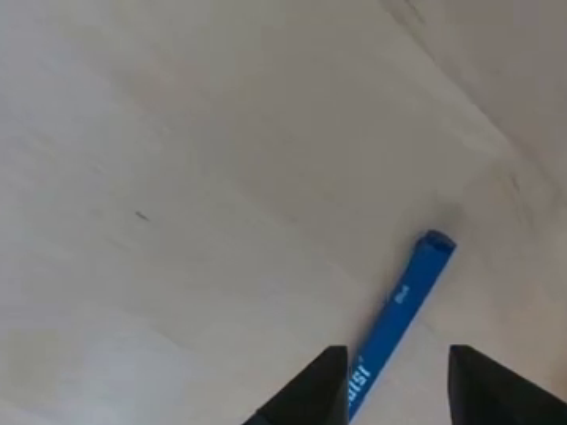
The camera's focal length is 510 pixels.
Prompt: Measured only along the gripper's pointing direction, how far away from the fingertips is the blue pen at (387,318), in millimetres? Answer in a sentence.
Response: For the fingertips to be even with the blue pen at (387,318), the arm must advance 23mm.

